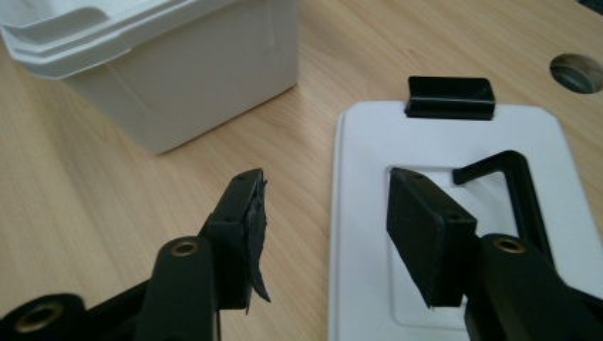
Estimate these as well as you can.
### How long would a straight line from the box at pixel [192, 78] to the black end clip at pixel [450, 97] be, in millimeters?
Around 195 mm

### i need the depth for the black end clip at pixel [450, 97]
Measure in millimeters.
Around 241 mm

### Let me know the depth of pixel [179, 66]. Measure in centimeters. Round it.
Around 20 cm

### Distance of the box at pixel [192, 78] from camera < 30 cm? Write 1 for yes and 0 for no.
1

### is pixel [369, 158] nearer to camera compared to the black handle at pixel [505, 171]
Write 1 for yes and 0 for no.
0

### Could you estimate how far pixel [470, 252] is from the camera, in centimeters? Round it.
Around 7 cm

